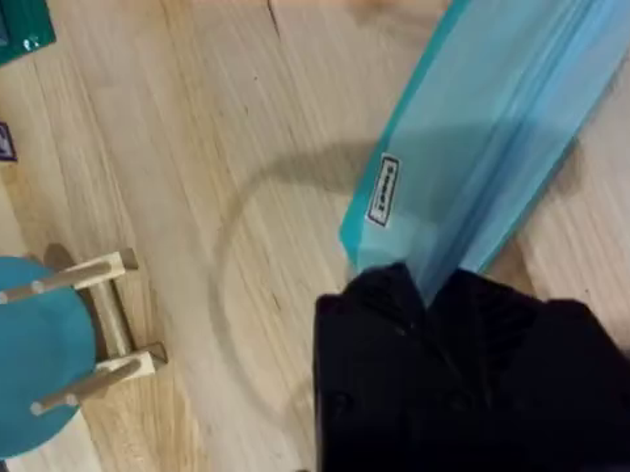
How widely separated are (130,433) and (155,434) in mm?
20

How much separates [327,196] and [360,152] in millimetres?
32

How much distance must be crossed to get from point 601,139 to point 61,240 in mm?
343

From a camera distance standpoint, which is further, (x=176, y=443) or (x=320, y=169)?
(x=176, y=443)

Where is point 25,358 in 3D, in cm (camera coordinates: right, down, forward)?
(-17.2, 7.3, 28.0)

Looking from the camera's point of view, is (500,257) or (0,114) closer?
(500,257)

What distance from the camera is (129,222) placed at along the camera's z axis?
0.32 m

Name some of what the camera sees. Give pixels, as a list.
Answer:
- bag (495,118)

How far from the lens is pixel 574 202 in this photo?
0.25 m

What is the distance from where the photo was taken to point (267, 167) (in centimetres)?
29.4

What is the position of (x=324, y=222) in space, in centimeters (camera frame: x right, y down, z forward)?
(0.6, -0.8, 28.8)

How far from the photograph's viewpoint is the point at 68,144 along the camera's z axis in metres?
0.33

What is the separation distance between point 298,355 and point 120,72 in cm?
21.7

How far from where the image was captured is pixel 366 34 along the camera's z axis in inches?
10.71

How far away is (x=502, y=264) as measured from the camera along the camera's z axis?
0.27m

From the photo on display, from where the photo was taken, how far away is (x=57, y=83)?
0.33 metres

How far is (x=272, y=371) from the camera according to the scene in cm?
30.6
